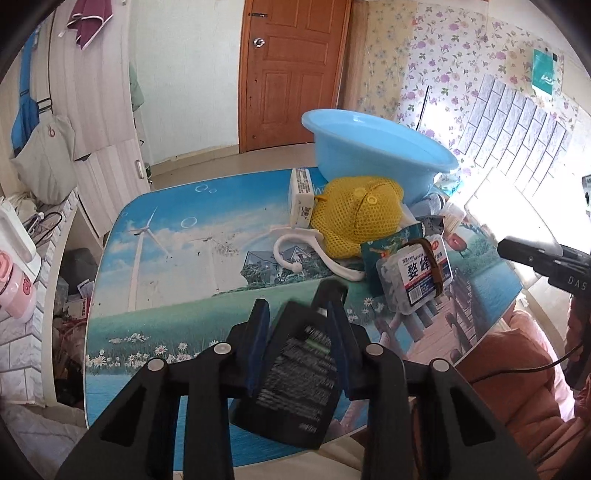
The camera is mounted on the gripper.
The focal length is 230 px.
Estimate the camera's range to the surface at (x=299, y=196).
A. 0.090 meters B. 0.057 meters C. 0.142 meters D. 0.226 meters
D
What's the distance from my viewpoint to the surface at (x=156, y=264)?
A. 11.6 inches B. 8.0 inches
B
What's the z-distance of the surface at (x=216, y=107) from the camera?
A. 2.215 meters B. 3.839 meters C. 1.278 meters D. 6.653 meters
C
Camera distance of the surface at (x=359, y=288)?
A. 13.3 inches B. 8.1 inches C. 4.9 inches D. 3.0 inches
B
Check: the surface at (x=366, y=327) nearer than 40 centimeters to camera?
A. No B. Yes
B
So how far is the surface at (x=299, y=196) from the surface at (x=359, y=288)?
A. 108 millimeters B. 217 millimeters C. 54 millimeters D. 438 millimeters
A
